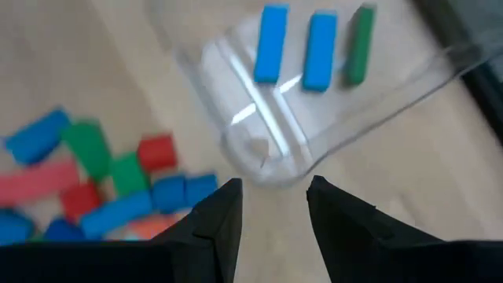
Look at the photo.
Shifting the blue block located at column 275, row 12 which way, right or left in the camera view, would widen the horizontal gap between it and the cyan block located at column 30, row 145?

right

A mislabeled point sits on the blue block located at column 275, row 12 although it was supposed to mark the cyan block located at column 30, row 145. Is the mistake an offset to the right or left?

right

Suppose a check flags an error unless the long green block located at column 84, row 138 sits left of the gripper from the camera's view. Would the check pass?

yes

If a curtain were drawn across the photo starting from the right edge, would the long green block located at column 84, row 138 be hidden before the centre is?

no

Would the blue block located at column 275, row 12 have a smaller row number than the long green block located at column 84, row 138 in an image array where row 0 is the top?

yes

